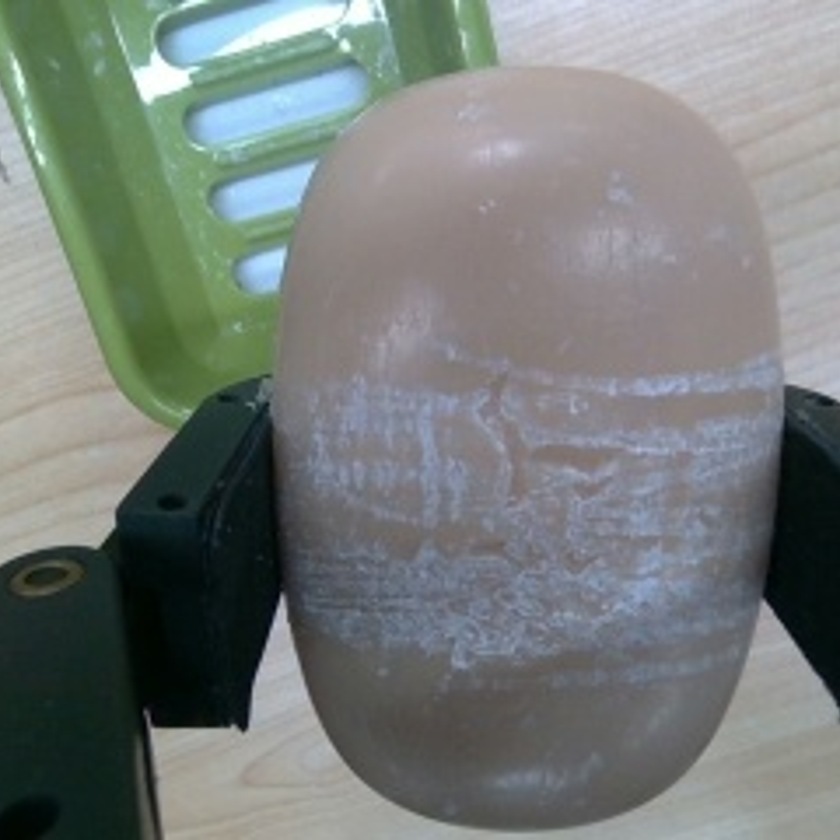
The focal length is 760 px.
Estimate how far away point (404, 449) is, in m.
0.069
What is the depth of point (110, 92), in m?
0.163
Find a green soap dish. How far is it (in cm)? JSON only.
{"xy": [183, 99], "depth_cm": 16.9}
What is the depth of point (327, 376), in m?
0.069
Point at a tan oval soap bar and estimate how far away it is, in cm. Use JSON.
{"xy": [526, 386], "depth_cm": 6.8}
